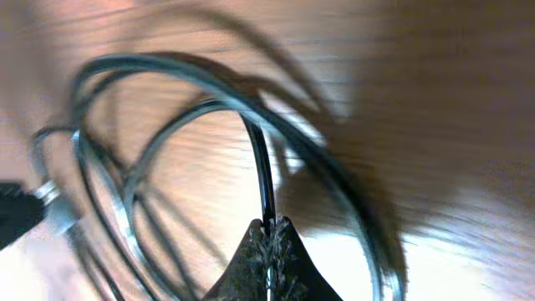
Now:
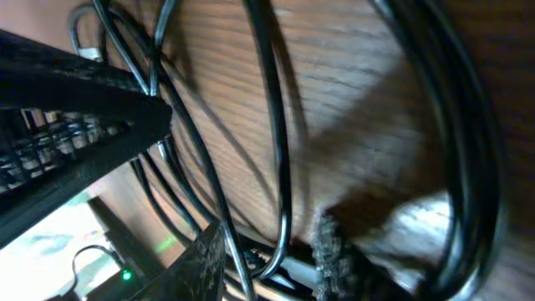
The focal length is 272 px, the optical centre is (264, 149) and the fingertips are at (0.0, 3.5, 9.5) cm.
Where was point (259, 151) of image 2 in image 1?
[224, 243]
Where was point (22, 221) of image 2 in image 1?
out of view
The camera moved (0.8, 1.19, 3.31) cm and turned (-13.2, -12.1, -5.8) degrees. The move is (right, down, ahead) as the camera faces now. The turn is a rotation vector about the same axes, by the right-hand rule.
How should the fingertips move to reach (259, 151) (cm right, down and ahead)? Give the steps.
In image 1: (224, 243)
Lens distortion: small
Without the rotation = (224, 243) rotated by (13.2, 12.1, 5.8) degrees = (277, 175)
Shift in y = 175 − 151 = 24 px
Pixels from centre = 175 − 149 = 26 px
Depth = (focal length × move down − pixels from centre × move ahead) ÷ shift = (272 × 1.19 − 26 × 3.31) ÷ 24 = (323.68 − 86.06) ÷ 24 = 237.62 ÷ 24 = 9.9 cm
Right of the camera = (x − centre x) × depth ÷ focal length = (259 − 264) × 9.9 ÷ 272 = -0.2 cm
Down from the camera = (y − centre y) × depth ÷ focal length = (151 − 149) × 9.9 ÷ 272 = 0.1 cm
Offset = (right, down, depth) − fingertips = (-0.2, 0.1, 9.9) − (0.0, 3.5, 9.5) = (-0.2, -3.4, 0.4) cm
If I closed now, would that point be between the fingertips? no
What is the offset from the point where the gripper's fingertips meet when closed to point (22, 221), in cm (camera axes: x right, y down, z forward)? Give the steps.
In image 1: out of view, so can't triangulate
Depth ≈ 8.3 cm
Right of the camera = (x − centre x) × depth ÷ focal length = (22 − 264) × 8.3 ÷ 272 = -7.4 cm
Down from the camera = (y − centre y) × depth ÷ focal length = (221 − 149) × 8.3 ÷ 272 = 2.2 cm
Offset = (right, down, depth) − fingertips = (-7.4, 2.2, 8.3) − (0.0, 3.5, 9.5) = (-7.4, -1.3, -1.2) cm
If I closed now, would that point be between the fingertips? no
